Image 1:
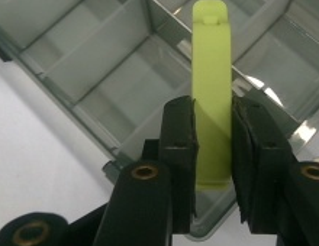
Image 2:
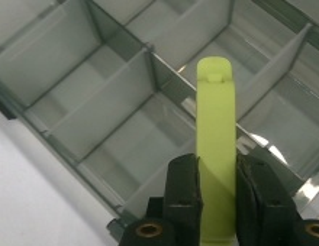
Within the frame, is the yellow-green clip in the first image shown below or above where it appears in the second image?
above
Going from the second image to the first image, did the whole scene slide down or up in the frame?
up
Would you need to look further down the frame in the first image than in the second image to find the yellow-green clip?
no
